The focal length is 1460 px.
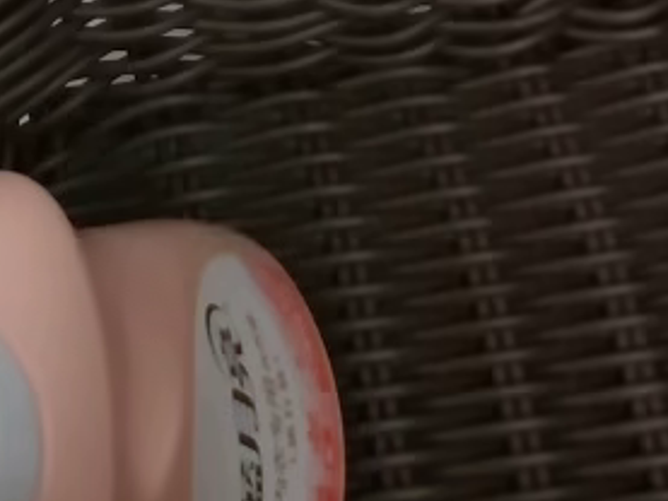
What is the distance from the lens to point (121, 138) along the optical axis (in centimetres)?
25.3

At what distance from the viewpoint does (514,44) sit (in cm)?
25.9

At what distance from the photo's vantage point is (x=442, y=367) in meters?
0.249

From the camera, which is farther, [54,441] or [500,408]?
[500,408]

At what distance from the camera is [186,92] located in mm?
254

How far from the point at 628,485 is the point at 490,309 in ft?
0.118

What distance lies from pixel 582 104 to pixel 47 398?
0.142m

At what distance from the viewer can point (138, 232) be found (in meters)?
0.190

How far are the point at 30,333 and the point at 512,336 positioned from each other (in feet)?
0.393

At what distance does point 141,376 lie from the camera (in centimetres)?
16.7

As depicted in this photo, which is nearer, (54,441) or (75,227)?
(54,441)

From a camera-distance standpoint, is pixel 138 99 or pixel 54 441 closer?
pixel 54 441

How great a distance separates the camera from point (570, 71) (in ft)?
0.861

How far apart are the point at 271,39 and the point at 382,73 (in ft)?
0.070

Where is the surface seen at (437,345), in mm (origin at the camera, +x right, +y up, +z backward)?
(17, -16, -250)

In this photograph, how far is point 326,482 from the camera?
21.3 centimetres

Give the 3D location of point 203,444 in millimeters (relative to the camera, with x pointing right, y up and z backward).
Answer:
(-16, -24, -178)

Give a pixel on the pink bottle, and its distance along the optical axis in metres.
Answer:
[136,454], 0.164 metres
